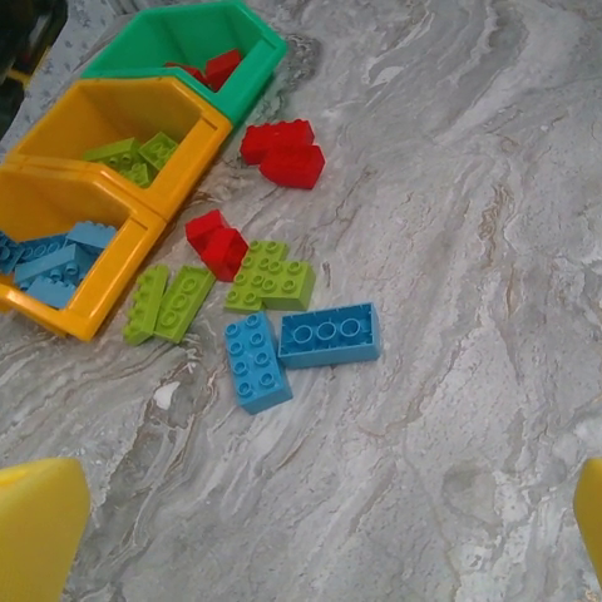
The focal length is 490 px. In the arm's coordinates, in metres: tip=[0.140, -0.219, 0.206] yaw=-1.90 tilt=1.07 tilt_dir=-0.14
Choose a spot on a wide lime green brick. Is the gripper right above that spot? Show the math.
Wide lime green brick: pixel (271, 276)
Spot straight below the gripper: (449, 576)
Error right in the picture ≈ -0.102 m
Error up in the picture ≈ 0.196 m
Picture right, in the arm's axes = (cos(yaw), sin(yaw)) = (cos(-1.90), sin(-1.90)) = (-0.323, -0.946)
Picture up, in the arm's axes = (-sin(yaw), cos(yaw)) = (0.946, -0.323)
Move = error right × picture right + error up × picture up = -0.102 × (-0.323, -0.946) + 0.196 × (0.946, -0.323) = (0.218, 0.033) m
Goal = tip + move = (0.140, -0.219) + (0.218, 0.033) = (0.358, -0.186) m
Length of the move = √(0.218² + 0.033²) = 0.220 m
Lined up (within 0.02 m)? 0.220 ≥ 0.02, so no
